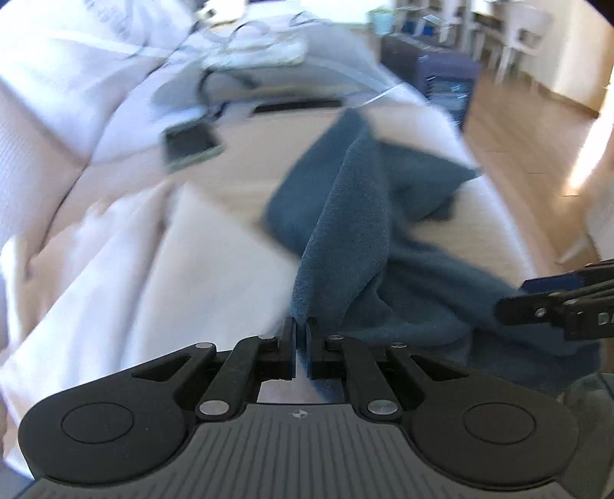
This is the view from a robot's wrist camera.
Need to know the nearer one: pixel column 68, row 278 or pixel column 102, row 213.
pixel column 68, row 278

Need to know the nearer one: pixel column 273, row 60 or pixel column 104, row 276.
pixel column 104, row 276

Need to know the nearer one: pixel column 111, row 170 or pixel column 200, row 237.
pixel column 200, row 237

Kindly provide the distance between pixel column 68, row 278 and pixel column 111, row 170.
roughly 8.5 inches

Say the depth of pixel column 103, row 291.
roughly 7.2 inches

